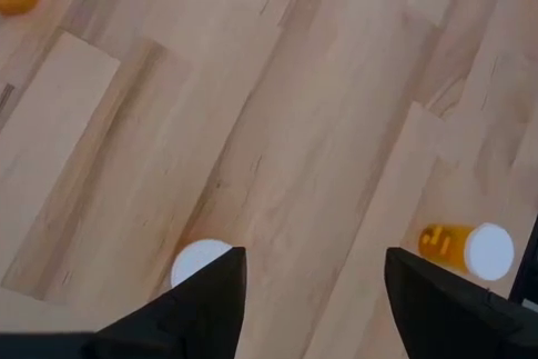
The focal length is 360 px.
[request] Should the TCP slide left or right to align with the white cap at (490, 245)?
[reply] right
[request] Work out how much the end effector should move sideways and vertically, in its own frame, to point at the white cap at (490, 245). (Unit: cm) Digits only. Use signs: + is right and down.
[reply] 15.2, 7.4
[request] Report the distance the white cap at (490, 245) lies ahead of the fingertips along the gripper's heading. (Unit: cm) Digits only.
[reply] 16.2
